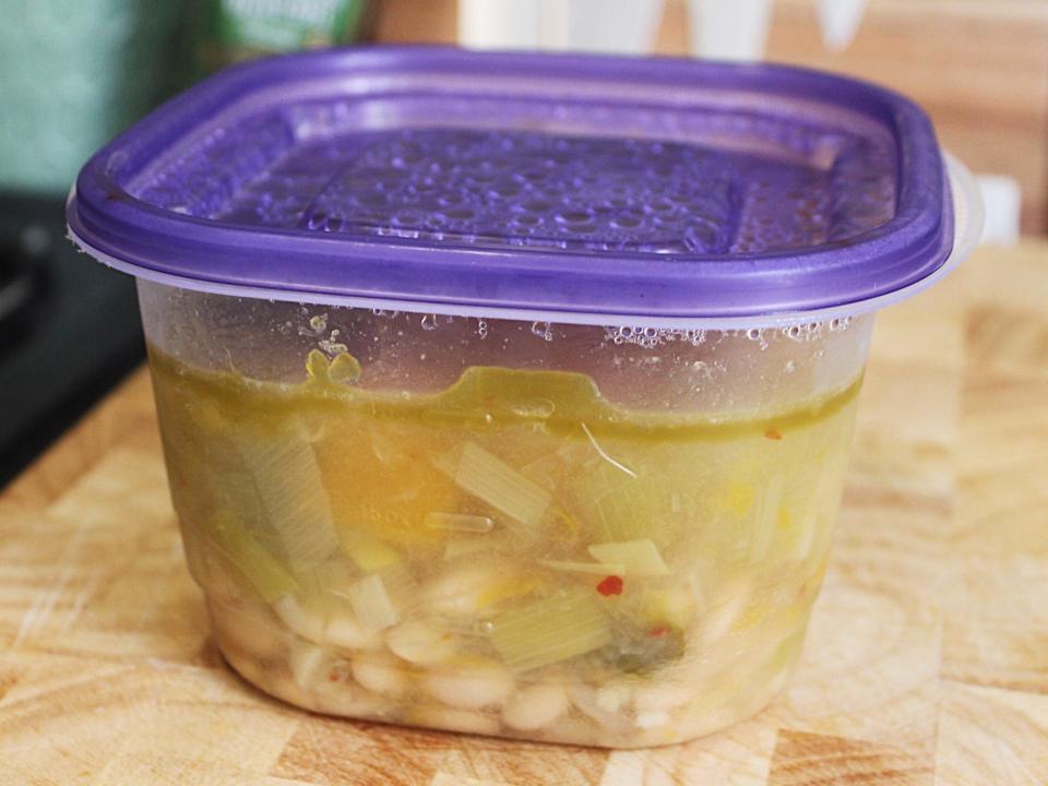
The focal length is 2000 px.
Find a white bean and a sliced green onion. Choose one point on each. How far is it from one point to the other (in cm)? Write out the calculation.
White bean: pixel (469, 685), depth ≈ 34.5 cm
Sliced green onion: pixel (550, 631), depth ≈ 33.7 cm
Offset in the image plane ≈ 1.7 cm
Depth offset = 34.5 − 33.7 = 0.8 cm
Distance = √(offset in the image plane² + depth offset²) = √(1.7² + 0.8²) = 1.9 cm
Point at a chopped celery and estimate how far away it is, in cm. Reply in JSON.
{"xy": [292, 495], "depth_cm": 33.7}
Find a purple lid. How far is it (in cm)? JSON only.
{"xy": [526, 186], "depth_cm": 36.1}
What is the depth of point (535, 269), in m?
0.307
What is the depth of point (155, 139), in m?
0.359
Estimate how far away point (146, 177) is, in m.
0.354
